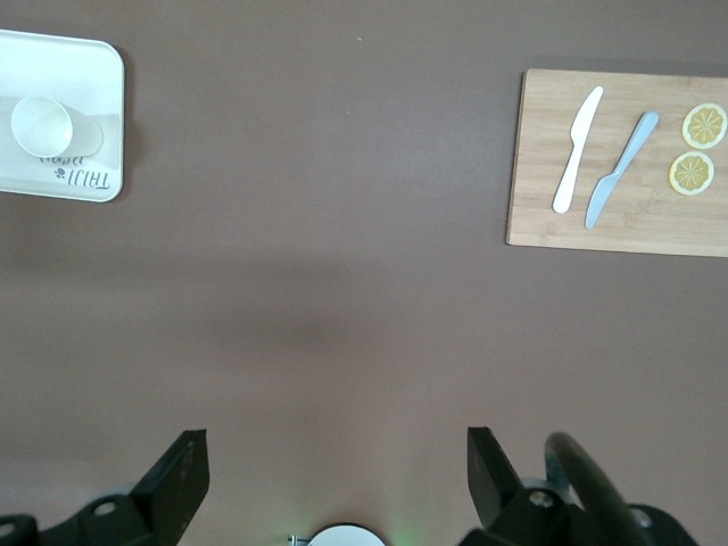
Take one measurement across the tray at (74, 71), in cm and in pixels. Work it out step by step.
Real span ≈ 22.2 cm
Edge pixels: (61, 36), (61, 197)
Span in the image = 197 - 36 = 161 px
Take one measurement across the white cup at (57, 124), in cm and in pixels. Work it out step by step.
Real span ≈ 7.0 cm
Edge pixels: (57, 101), (57, 156)
Span in the image = 156 - 101 = 55 px
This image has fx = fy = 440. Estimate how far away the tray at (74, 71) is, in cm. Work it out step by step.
Depth = focal length * real span / span in the image = 440 * 22.2 / 161 = 60.7 cm
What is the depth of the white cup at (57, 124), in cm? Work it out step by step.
Depth = focal length * real span / span in the image = 440 * 7.0 / 55 = 56.0 cm
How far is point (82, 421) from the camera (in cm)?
70.8
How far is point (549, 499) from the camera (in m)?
0.10
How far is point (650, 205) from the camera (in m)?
0.61
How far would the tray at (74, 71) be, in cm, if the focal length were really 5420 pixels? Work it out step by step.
Depth = focal length * real span / span in the image = 5420 * 22.2 / 161 = 747.4 cm
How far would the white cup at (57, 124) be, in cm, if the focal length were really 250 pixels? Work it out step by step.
Depth = focal length * real span / span in the image = 250 * 7.0 / 55 = 31.8 cm
